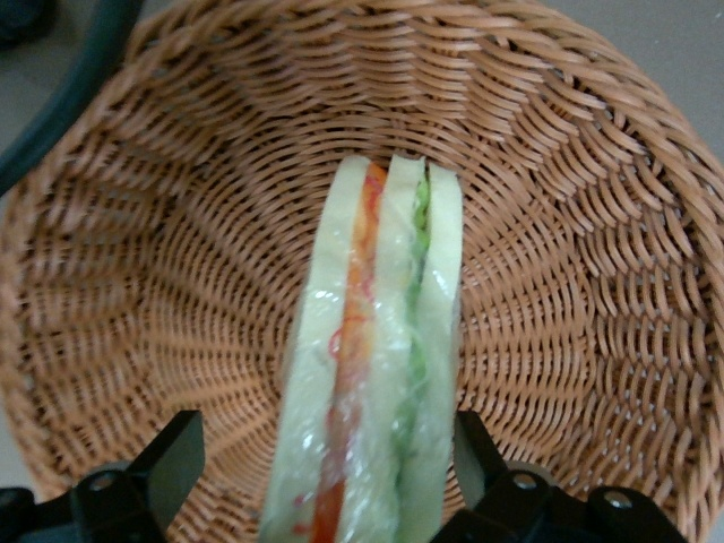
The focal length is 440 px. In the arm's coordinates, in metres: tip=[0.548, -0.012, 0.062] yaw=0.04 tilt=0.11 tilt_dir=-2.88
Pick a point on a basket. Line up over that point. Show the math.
Basket: at (136, 261)
Where the gripper would land: (332, 417)
Gap right in the picture ≈ -0.101 m
Gap up in the picture ≈ 0.051 m
Picture right, in the arm's axes = (cos(yaw), sin(yaw)) = (cos(0.04), sin(0.04)) = (0.999, 0.040)
Picture up, in the arm's axes = (-sin(yaw), cos(yaw)) = (-0.040, 0.999)
Move = gap right · picture right + gap up · picture up = -0.101 · (0.999, 0.040) + 0.051 · (-0.040, 0.999) = (-0.103, 0.047) m
New position = tip + move = (0.548, -0.012) + (-0.103, 0.047) = (0.445, 0.035) m
Distance to move = √((-0.103)² + 0.047²) = 0.113 m
Lined up before moving (within 0.02 m)? 0.113 ≥ 0.02, so no
